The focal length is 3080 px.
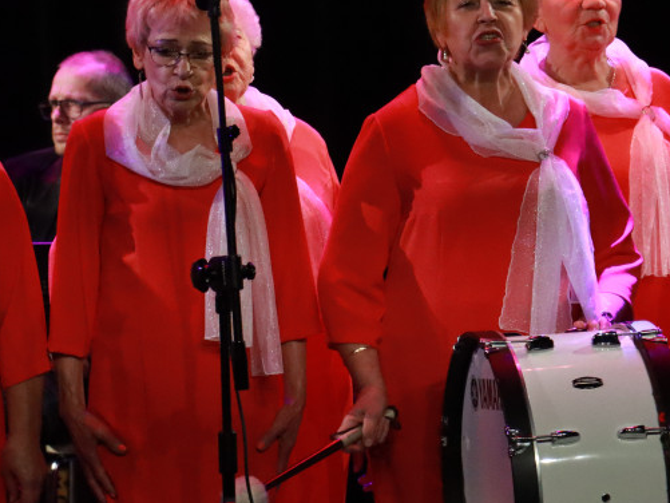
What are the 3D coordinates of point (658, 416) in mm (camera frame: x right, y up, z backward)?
(675, -344, -6429)

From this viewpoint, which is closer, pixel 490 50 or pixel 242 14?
pixel 490 50

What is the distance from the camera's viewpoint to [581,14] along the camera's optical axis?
920cm

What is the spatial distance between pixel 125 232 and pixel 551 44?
7.31ft

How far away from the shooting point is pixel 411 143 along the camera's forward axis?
7750 millimetres

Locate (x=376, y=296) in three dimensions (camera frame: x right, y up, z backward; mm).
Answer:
(104, -112, -7715)

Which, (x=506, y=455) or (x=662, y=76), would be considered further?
(x=662, y=76)

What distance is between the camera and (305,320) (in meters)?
7.79

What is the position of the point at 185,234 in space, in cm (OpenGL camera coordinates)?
(-37, 4, -765)

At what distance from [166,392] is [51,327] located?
0.32m

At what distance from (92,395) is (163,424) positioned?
218 millimetres

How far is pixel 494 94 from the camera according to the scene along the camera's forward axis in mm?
7868

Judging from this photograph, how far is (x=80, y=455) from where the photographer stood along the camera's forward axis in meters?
7.47

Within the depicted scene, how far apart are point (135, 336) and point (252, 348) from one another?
0.96 feet

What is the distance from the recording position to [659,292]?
8.98 metres

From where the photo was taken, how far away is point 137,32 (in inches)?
308

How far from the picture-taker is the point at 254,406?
25.1 feet

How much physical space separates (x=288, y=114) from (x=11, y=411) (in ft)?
9.31

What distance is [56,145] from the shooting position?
11858mm

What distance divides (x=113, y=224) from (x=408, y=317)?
0.77 m
